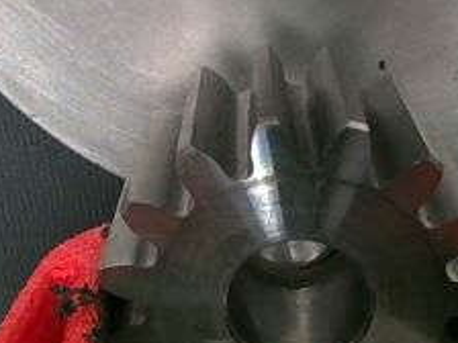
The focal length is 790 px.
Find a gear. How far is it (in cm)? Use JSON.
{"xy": [293, 256], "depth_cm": 8.6}
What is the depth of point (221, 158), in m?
0.079
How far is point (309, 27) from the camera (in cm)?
11.5
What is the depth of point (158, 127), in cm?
10.0
